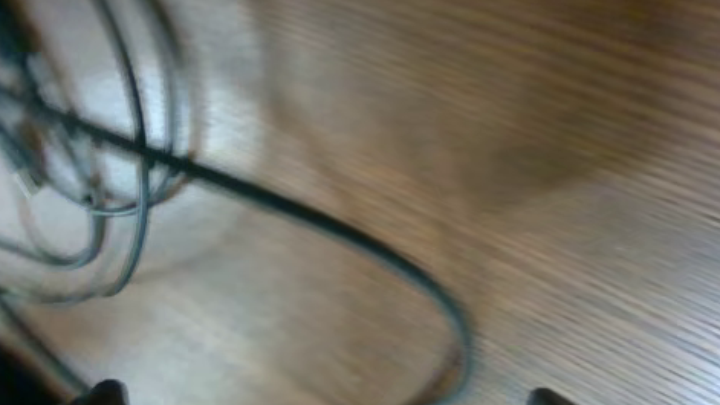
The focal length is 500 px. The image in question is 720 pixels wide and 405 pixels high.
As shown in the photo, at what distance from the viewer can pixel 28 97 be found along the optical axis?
0.651 ft

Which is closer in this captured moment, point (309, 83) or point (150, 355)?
point (309, 83)

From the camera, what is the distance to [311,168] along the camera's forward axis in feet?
0.479

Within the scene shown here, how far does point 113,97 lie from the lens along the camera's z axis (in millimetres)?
174

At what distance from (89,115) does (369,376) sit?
0.143 metres

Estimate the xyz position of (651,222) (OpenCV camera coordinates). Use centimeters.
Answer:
(6.3, 0.4, 11.0)

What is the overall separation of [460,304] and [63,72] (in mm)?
165

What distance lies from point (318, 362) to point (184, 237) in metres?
0.070

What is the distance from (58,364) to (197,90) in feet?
0.794

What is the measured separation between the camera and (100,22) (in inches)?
6.40

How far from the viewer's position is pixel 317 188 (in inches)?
5.82

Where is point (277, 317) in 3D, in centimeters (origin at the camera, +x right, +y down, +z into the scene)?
(-3.0, 4.2, 17.9)

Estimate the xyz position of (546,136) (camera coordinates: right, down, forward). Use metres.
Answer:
(0.041, -0.014, 0.113)

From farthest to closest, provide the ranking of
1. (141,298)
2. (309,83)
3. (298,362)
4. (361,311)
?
(141,298) > (298,362) > (361,311) > (309,83)

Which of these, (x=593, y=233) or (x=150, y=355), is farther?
(x=150, y=355)

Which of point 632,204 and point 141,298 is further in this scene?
point 141,298

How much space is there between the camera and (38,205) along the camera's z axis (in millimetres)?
230

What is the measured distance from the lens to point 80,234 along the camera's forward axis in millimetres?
222

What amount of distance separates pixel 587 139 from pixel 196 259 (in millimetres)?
141

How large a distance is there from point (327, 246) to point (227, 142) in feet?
0.152

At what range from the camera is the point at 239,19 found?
137 millimetres

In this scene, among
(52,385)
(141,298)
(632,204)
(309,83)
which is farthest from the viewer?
(52,385)

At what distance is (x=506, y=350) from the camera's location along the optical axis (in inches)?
5.48
